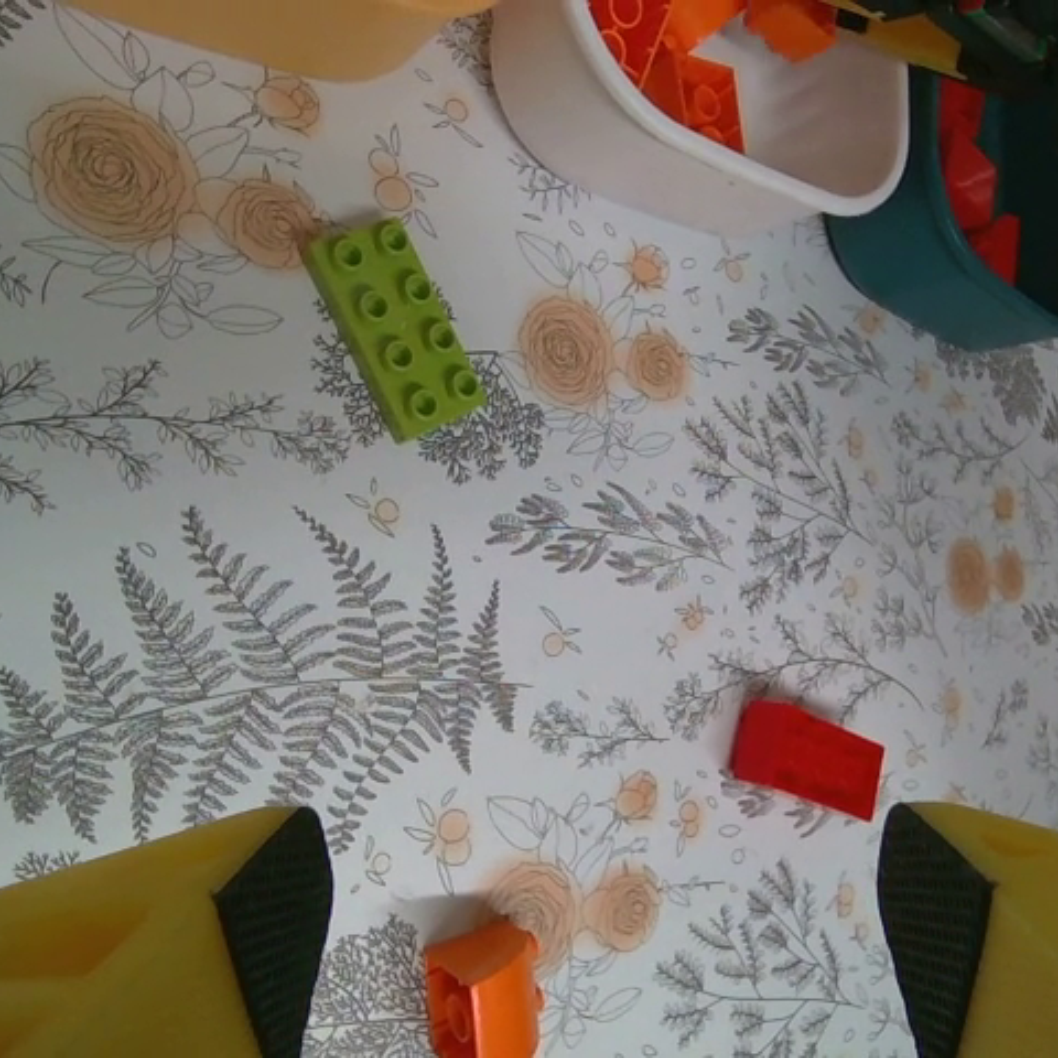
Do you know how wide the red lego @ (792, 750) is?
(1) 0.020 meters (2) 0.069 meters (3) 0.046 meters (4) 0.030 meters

(4)

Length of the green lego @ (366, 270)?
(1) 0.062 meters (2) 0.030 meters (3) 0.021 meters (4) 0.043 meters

(1)

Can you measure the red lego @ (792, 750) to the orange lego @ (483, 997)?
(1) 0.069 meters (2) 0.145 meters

(2)

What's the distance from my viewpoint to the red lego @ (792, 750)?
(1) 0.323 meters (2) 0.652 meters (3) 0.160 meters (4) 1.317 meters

(1)

